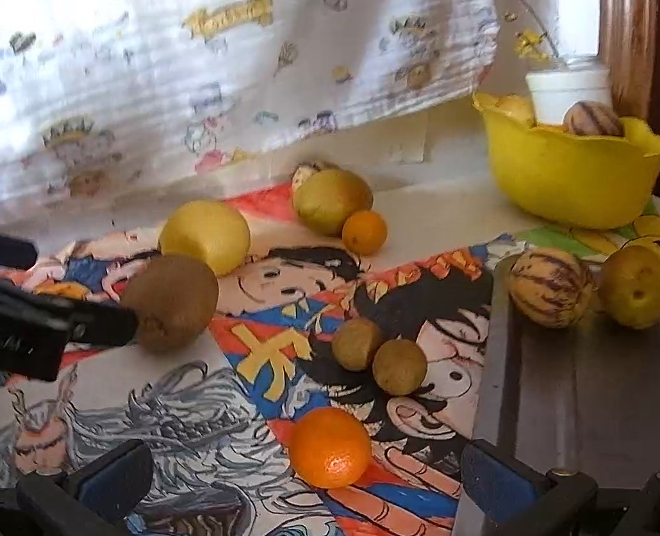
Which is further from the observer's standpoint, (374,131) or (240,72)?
(374,131)

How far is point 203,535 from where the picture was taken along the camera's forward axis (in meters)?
0.15

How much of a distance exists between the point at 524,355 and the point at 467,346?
0.03m

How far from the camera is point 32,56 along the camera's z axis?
24.3 centimetres

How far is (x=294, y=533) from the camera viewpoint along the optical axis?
0.511ft

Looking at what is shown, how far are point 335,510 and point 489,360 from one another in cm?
11.3

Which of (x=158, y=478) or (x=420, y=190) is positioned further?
(x=420, y=190)

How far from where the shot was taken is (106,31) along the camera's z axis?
26.2 centimetres

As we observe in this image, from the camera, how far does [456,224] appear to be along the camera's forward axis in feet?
1.35

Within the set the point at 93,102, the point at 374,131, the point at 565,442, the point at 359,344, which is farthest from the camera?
the point at 374,131

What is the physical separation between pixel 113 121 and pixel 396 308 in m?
0.23

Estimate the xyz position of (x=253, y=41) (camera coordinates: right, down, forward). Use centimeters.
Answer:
(-5.3, -16.8, 32.1)

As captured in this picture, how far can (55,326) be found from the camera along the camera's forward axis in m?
0.13

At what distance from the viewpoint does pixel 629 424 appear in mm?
196

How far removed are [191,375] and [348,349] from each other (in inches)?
3.18

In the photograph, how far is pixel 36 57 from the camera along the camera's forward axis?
0.24 metres

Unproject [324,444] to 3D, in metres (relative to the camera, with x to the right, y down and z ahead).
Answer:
(-0.002, 0.067, 0.172)

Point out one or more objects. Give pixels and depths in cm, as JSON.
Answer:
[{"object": "striped melon", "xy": [550, 286], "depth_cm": 25.1}, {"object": "kiwi", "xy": [172, 303], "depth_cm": 23.4}, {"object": "mandarin", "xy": [330, 447], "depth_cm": 17.1}, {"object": "white jar", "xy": [567, 88], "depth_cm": 36.0}, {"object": "green fruit", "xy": [634, 286], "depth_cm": 24.2}, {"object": "yellow bowl", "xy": [571, 181], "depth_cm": 36.7}]
